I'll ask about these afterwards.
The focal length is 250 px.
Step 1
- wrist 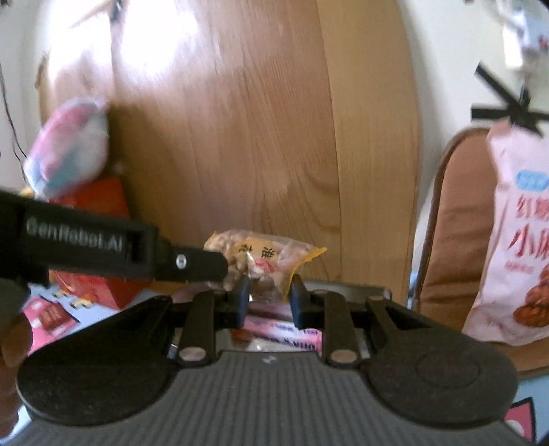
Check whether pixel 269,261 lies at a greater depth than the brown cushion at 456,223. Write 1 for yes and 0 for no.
0
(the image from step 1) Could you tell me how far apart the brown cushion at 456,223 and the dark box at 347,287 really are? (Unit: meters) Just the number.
0.15
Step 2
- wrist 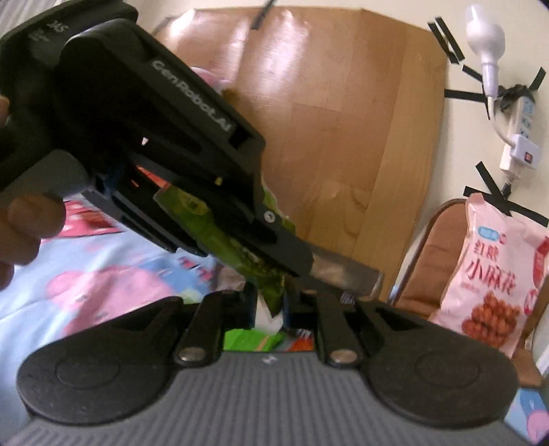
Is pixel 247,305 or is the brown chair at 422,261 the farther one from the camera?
brown chair at 422,261
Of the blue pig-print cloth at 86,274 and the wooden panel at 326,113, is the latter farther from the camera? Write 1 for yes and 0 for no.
1
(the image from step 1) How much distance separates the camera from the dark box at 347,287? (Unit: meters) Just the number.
0.23
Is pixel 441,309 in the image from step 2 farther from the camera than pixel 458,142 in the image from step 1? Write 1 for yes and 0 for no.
1
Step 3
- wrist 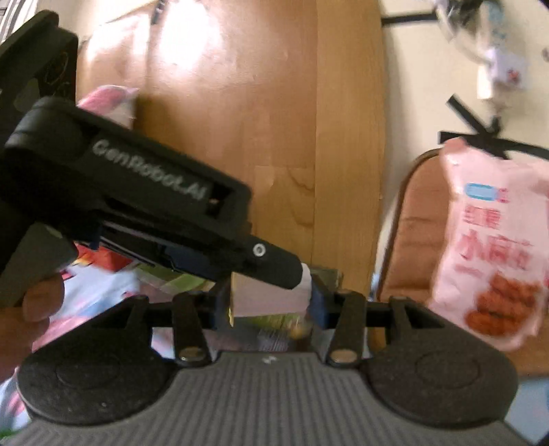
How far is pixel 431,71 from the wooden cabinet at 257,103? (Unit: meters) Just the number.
0.24
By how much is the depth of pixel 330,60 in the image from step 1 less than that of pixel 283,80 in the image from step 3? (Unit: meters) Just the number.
0.09
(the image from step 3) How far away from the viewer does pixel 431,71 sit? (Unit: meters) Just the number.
0.24
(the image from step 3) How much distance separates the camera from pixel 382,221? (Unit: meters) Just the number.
0.32
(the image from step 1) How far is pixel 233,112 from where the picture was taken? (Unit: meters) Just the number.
0.27
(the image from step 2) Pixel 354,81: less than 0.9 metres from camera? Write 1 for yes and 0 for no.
1
